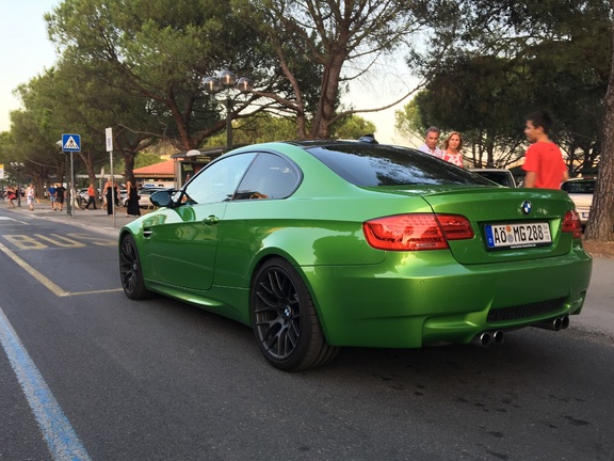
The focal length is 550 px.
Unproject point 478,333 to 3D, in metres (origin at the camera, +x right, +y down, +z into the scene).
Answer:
(0.95, 0.57, 3.06)

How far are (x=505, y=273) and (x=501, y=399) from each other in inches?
30.5

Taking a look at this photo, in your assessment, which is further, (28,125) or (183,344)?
(28,125)

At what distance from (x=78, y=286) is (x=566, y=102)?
16123 millimetres

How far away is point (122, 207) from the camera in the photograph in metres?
35.1

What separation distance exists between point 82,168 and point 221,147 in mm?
61872

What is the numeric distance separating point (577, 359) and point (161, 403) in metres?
2.98

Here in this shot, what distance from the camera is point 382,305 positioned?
3051mm

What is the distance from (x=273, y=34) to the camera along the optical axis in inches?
672

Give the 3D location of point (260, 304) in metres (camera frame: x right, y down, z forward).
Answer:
(-0.32, 0.52, 3.89)

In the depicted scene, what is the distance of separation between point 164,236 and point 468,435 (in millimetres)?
3376

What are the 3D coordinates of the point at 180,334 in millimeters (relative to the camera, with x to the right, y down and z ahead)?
(-1071, 881, 4718)

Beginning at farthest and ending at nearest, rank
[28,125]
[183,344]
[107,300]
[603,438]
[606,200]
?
[28,125], [606,200], [107,300], [183,344], [603,438]

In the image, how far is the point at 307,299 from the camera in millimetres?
3414

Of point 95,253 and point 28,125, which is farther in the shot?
point 28,125

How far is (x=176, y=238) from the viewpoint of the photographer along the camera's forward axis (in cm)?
499

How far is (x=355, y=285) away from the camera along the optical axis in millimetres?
3133

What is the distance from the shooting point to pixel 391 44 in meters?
16.1

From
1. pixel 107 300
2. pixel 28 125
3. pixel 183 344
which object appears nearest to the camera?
pixel 183 344

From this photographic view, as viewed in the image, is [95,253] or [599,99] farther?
[599,99]

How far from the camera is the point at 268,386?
3.48 meters

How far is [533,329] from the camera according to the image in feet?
16.0

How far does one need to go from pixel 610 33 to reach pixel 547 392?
12815mm
